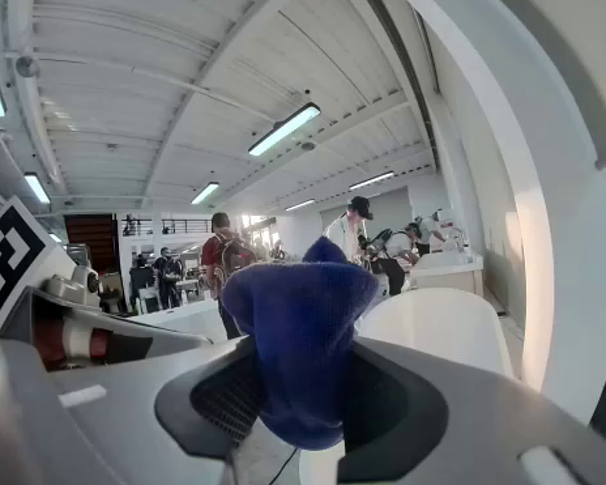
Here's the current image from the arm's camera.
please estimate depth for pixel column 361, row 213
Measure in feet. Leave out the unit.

6.0

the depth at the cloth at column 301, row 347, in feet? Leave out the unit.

0.2

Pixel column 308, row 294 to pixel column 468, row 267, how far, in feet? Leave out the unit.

4.9

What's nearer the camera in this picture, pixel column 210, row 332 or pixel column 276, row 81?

pixel column 276, row 81

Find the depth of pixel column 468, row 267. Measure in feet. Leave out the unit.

3.5

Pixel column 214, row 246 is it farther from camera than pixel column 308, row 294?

yes

